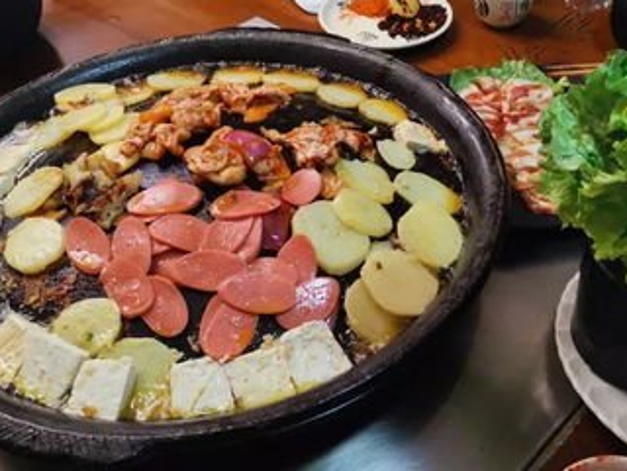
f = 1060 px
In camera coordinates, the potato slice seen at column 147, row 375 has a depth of 74.6 centimeters.
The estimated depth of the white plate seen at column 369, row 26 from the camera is 108.0 centimeters.
